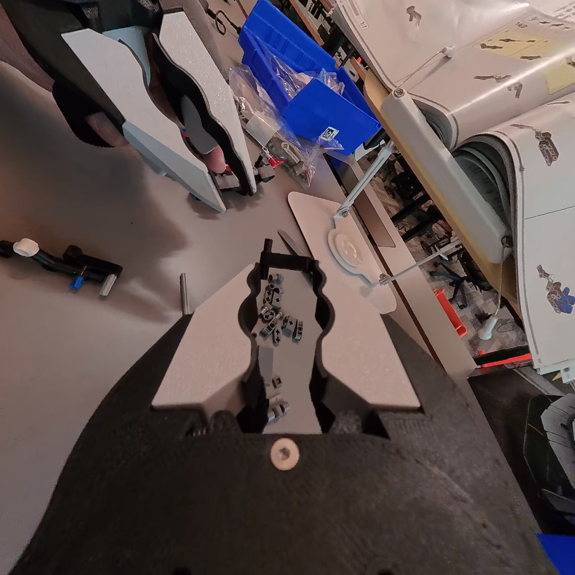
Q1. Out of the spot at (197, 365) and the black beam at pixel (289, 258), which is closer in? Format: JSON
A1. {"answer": "spot at (197, 365)"}

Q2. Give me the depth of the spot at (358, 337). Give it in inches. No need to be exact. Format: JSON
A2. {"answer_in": 3}

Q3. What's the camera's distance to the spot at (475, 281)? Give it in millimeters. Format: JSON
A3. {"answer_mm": 2716}

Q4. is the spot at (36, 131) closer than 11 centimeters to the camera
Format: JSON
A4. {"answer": false}

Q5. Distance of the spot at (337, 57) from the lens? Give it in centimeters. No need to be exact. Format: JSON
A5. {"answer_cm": 205}

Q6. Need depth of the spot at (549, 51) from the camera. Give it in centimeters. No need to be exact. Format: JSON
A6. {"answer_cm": 24}

